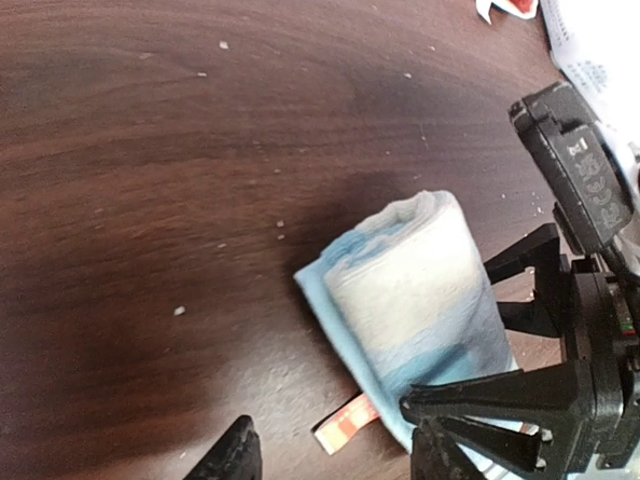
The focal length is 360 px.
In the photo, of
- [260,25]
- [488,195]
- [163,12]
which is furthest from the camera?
[488,195]

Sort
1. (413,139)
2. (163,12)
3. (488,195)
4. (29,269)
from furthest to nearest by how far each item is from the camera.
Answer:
1. (488,195)
2. (413,139)
3. (163,12)
4. (29,269)

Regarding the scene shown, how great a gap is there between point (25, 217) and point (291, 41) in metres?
0.155

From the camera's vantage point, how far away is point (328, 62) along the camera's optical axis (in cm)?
18.7

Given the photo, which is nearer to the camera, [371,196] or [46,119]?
[46,119]

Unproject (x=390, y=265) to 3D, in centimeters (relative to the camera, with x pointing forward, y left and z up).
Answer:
(13.7, -2.7, -1.0)

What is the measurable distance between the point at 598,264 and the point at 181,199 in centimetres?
18.9

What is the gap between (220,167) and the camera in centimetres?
15.1

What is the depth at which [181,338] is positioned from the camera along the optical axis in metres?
0.134

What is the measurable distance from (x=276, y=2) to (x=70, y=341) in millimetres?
197

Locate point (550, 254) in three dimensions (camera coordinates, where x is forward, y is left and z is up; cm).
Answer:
(16.0, -11.8, -0.7)

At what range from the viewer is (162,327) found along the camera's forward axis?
13.0 cm

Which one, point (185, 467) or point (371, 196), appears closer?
point (185, 467)

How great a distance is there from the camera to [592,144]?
0.271 feet

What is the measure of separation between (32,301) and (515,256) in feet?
0.721

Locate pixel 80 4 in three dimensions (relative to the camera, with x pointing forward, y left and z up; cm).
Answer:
(12.3, 11.6, 11.3)

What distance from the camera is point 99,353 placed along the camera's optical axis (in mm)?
117

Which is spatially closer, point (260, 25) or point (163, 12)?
point (163, 12)

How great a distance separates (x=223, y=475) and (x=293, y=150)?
0.141 m

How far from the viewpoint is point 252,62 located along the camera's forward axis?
16.5 centimetres

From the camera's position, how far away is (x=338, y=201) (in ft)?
0.584

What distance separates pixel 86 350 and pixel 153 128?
0.093 meters

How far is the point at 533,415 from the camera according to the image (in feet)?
0.304
